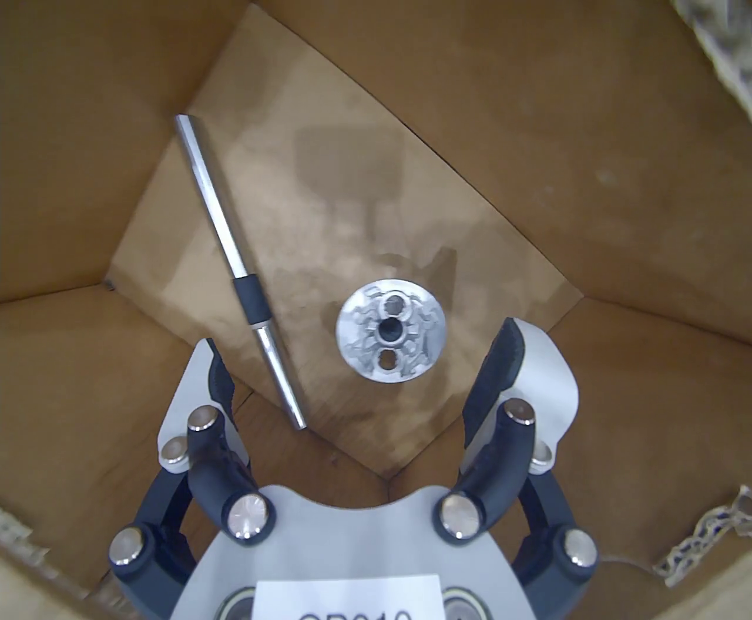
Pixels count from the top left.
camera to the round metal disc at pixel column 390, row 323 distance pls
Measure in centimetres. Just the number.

16.1

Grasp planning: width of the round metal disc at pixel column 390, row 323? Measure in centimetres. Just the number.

6.2

